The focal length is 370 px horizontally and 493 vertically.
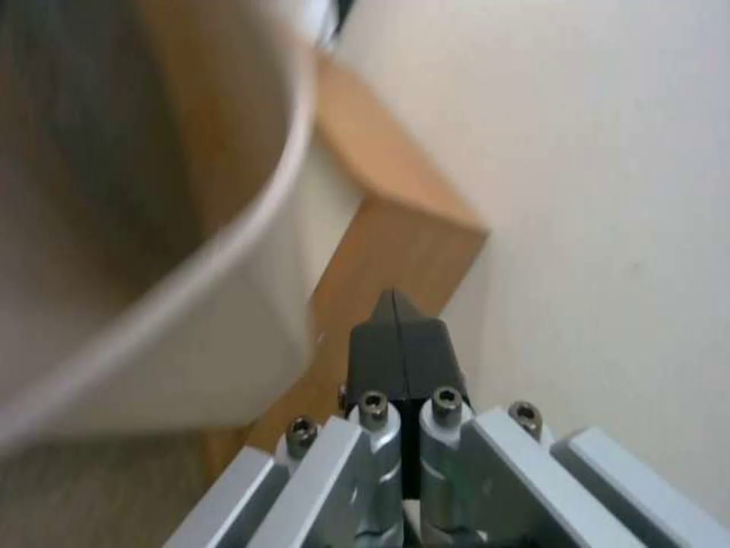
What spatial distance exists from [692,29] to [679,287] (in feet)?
0.792

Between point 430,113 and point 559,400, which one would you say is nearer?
point 559,400

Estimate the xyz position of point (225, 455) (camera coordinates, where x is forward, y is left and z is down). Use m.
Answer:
(0.508, 0.193, 0.187)

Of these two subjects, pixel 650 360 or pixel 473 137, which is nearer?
pixel 650 360

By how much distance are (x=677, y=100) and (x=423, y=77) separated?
38.0 centimetres

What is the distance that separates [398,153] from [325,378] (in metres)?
0.249

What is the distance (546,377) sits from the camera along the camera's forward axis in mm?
552

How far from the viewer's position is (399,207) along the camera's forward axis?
38.3cm

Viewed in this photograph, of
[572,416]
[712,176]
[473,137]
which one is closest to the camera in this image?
[712,176]

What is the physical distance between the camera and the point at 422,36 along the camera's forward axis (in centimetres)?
68.8

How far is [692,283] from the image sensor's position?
0.452 m

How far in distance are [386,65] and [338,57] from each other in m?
0.134

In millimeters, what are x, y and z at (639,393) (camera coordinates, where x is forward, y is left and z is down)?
(483, -362, 117)

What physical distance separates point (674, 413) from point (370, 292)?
401 mm

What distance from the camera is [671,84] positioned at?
46.6 centimetres

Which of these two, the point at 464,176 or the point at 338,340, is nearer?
the point at 338,340

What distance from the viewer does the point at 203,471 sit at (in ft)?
1.746

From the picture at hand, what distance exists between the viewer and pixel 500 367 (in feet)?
1.946

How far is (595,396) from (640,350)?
0.243ft

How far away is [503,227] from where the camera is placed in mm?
593

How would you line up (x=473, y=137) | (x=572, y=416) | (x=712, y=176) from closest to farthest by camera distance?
(x=712, y=176)
(x=572, y=416)
(x=473, y=137)

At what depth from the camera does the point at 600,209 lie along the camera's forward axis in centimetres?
51.3

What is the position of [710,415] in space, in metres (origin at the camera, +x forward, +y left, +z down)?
(0.440, -0.417, 0.127)
